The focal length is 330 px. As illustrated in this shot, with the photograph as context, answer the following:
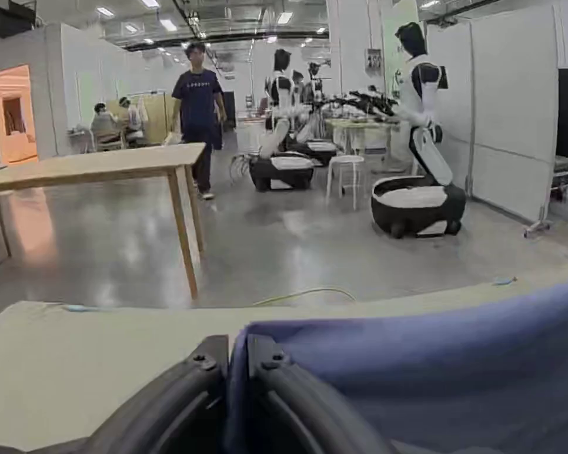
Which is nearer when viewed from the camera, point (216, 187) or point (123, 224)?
point (123, 224)

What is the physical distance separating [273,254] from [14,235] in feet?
8.358

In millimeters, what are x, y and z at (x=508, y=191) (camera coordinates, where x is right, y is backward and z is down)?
(2022, -2581, -264)

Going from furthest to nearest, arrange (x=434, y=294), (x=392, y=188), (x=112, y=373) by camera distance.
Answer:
(x=392, y=188), (x=434, y=294), (x=112, y=373)

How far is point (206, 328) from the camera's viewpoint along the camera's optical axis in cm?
79.1

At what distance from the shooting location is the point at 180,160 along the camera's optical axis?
60.23 inches

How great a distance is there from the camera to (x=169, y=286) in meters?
1.862

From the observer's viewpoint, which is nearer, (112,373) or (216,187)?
(112,373)

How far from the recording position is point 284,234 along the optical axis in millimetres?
2597

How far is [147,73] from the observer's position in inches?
259.81

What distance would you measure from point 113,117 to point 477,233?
6069mm

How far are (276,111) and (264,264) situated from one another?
1.925m

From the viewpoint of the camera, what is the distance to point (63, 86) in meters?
5.062

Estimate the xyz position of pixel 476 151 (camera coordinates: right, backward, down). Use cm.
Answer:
(191.2, -291.6, -68.7)

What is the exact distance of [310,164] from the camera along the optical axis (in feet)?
11.737

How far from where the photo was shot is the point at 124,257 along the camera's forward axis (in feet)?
7.272

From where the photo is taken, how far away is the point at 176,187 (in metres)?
1.519

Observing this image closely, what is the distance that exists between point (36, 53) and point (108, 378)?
714.9 centimetres

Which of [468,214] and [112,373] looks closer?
[112,373]

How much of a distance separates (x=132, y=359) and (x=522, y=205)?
301.7cm

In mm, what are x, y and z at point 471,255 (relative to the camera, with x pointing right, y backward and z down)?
(1274, -2070, 212)

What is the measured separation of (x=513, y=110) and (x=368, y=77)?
325.9 cm

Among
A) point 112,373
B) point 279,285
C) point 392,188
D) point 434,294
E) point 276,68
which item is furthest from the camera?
point 276,68
